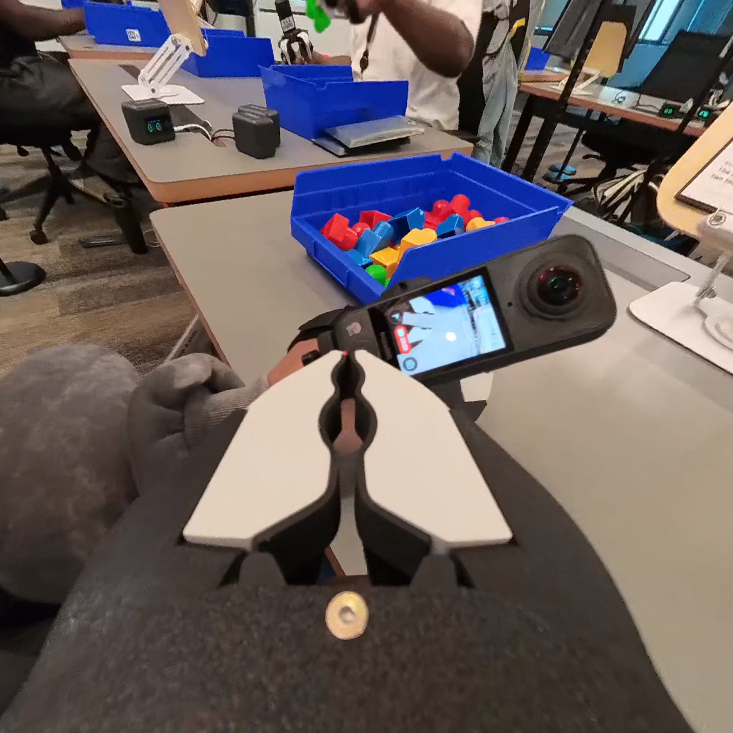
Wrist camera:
**Question:** What distance separates the blue bin at (388, 181) from the camera?
**Answer:** 511mm

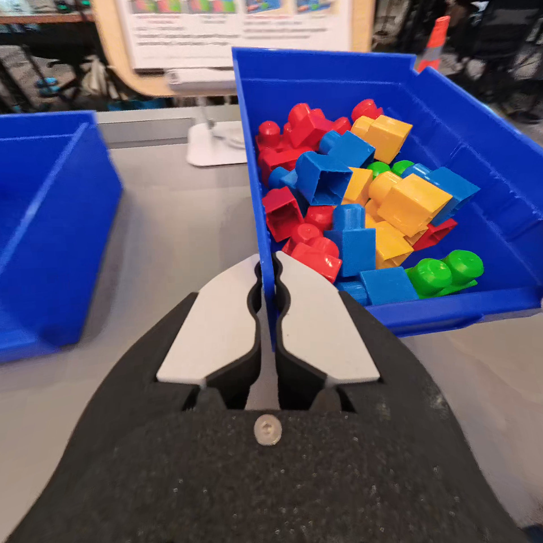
**Question:** What distance separates the tabletop at (182, 211) from the camera?
**Answer:** 339mm

